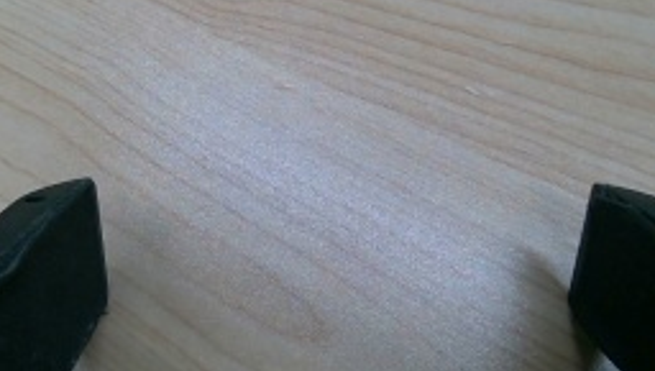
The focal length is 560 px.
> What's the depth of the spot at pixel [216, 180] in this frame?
roughly 10.9 centimetres
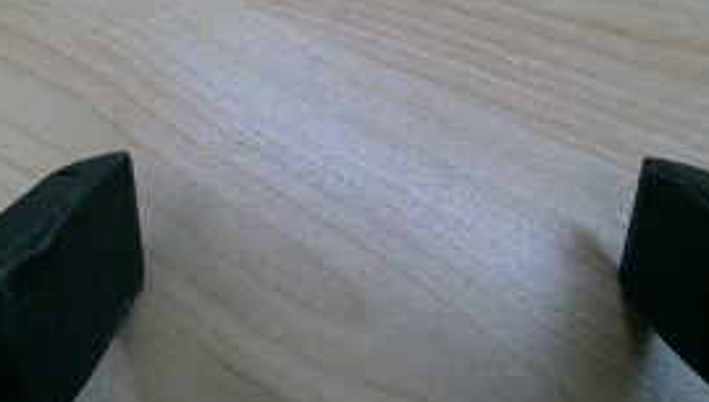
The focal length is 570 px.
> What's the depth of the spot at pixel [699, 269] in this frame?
roughly 7.6 centimetres
